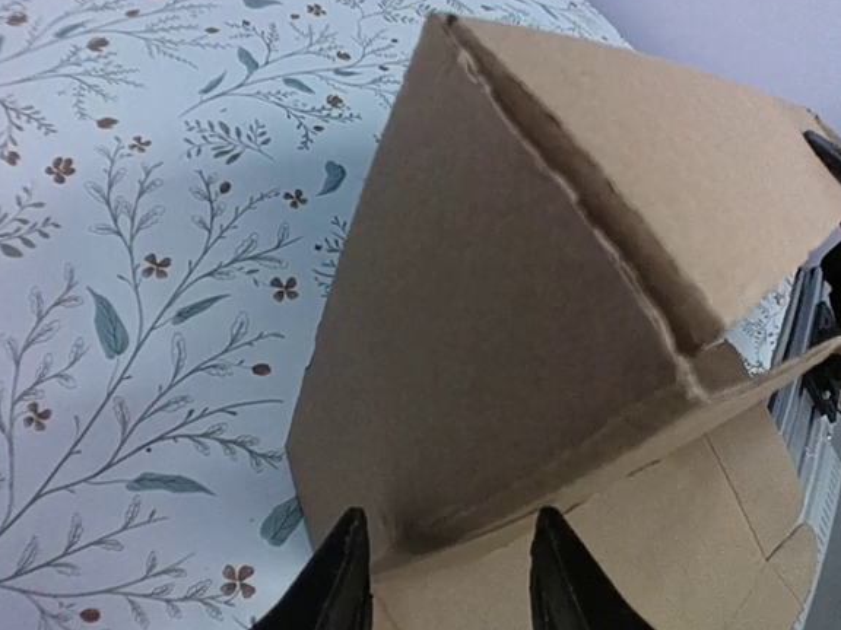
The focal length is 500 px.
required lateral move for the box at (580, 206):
Right.
